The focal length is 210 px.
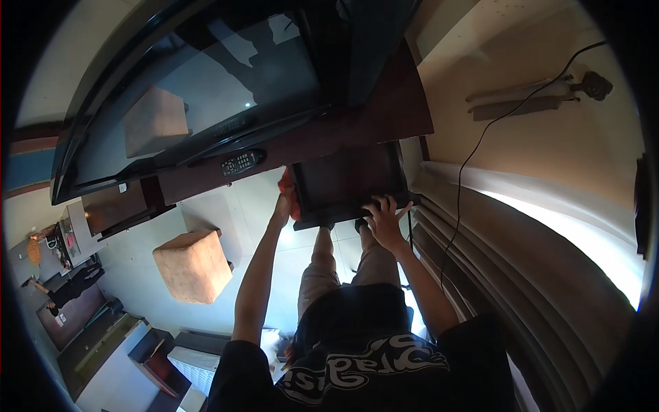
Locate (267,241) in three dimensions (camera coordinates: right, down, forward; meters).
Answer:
(-0.154, 0.087, 0.508)

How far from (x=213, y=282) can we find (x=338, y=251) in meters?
0.870

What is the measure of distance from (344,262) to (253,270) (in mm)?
1030

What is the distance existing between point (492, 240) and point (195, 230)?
1.892 meters

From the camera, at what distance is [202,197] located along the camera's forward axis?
1.370 metres

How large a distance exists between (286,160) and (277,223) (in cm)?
17.8

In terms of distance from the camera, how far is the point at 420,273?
458 millimetres

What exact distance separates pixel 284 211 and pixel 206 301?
3.304ft

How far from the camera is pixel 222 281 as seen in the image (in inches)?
49.62

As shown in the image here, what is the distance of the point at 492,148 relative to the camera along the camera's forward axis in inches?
21.22

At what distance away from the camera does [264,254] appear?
0.482m

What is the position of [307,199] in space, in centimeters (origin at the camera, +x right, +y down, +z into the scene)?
(-7.5, -2.5, 72.5)

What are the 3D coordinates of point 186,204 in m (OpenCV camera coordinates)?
(-1.157, -0.021, 1.429)

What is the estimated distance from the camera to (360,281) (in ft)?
2.300

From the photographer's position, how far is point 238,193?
1.339 metres

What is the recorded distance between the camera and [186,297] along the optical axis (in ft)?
3.600

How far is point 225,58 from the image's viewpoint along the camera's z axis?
41.0 centimetres

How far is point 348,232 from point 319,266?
1.995ft
